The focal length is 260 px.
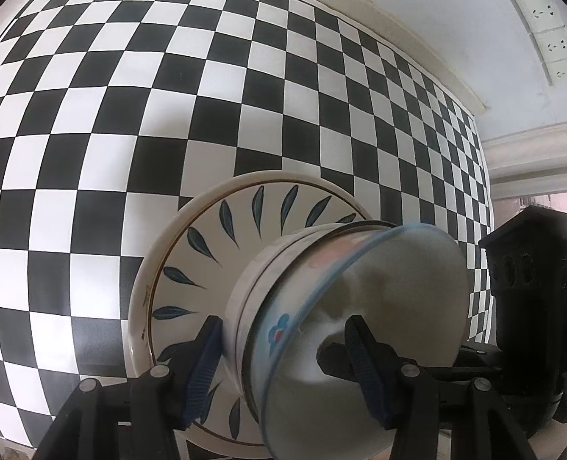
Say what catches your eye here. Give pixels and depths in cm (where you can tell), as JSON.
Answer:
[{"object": "leaf-pattern plate", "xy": [240, 227], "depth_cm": 15.3}, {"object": "top bowl", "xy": [384, 303]}, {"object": "nested bowls", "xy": [278, 303]}, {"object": "checkered worktop", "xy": [92, 133], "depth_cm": 14.3}]

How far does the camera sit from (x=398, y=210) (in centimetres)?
26.9

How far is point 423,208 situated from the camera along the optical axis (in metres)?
0.29

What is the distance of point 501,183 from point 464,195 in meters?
0.26

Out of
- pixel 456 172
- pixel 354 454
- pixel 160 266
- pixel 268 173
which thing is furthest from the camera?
pixel 456 172

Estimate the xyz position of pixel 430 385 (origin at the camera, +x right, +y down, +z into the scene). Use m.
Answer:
(0.045, 0.046, 0.060)

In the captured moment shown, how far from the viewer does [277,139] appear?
0.687ft

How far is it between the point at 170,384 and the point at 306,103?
0.24 metres

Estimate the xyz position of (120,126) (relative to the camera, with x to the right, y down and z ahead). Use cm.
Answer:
(-11.9, -7.9, 15.3)

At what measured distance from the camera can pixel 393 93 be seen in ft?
0.98

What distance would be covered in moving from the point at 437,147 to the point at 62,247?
0.46m

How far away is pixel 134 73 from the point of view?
0.519 feet

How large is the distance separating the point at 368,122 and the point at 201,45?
0.19 metres

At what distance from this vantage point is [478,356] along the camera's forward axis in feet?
0.39

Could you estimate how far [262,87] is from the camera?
208mm

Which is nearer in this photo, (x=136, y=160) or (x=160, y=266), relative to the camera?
(x=160, y=266)

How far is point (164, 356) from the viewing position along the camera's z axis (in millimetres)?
119

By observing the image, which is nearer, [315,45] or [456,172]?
[315,45]
